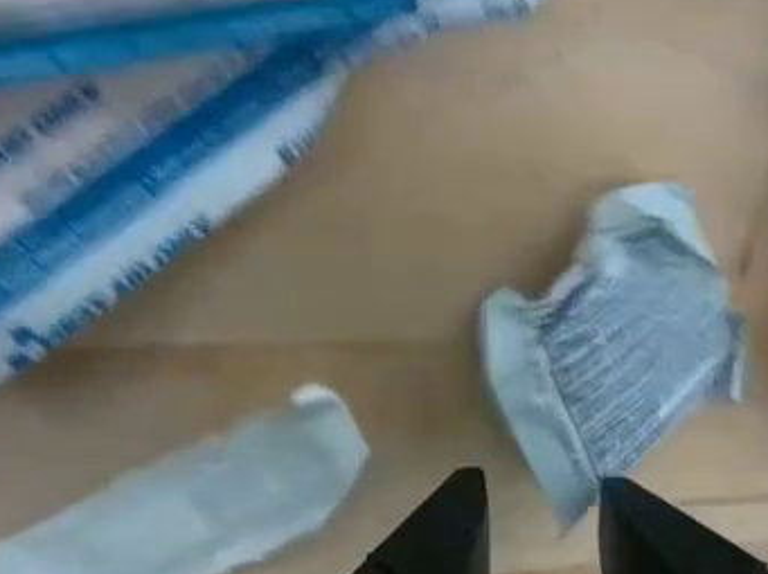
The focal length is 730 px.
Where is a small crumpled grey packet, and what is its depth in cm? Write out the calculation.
Location: (618, 354)
Edges: (505, 424), (715, 261)
Size in the image = √((715 - 505)² + (424 - 261)²) = 266 px
True size ≈ 4.0 cm
Distance from the camera = focal length × true size / size in the image = 730 × 4.0 / 266 = 11.0 cm
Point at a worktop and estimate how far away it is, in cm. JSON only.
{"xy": [433, 259], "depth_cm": 10.1}
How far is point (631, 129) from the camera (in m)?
0.100
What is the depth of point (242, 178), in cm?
8.7
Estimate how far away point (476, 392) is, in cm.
11.3
